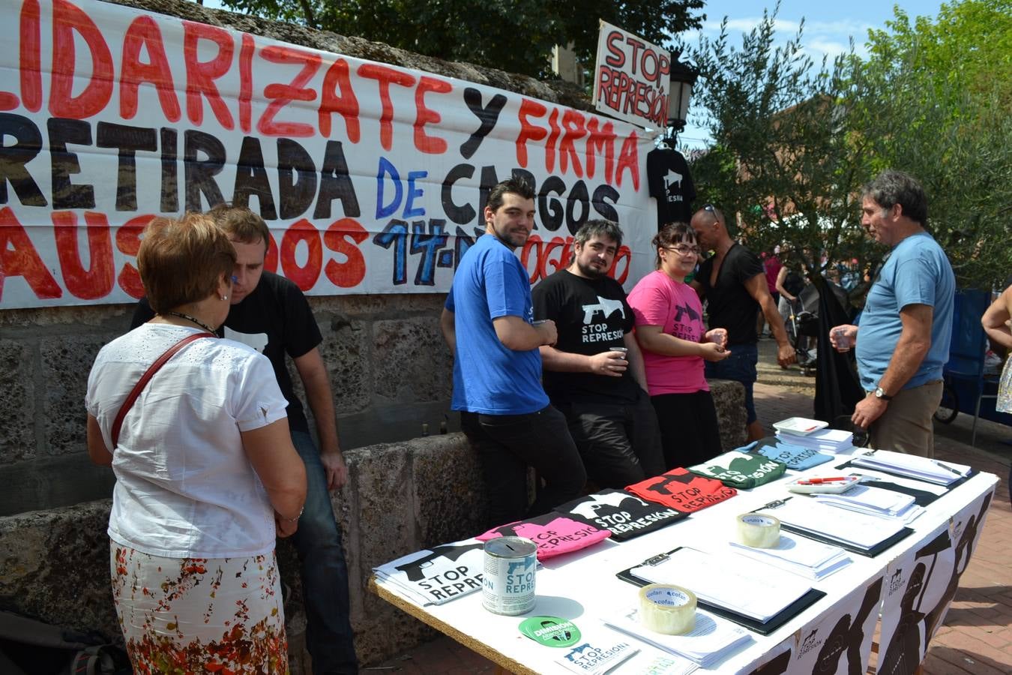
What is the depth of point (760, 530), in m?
2.13
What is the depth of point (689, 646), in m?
1.65
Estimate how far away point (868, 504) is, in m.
2.48
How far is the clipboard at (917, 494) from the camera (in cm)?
265.2
